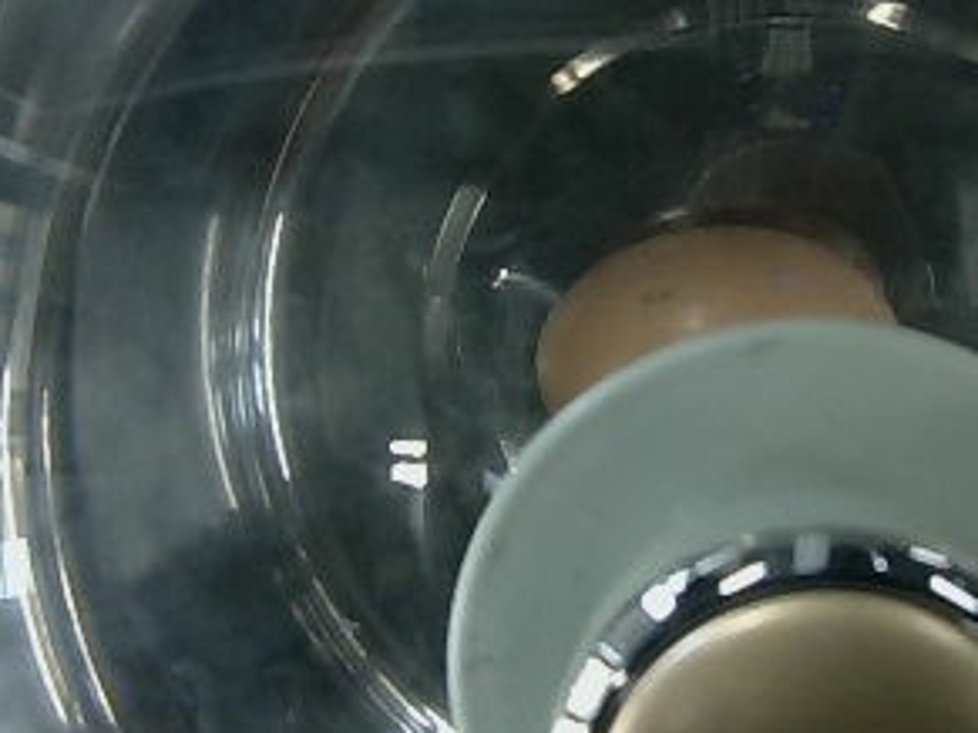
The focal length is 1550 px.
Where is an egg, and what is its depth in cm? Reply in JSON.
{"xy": [700, 277], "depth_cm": 26.6}
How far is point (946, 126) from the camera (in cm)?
26.6
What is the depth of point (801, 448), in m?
0.145
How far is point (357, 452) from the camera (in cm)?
26.5
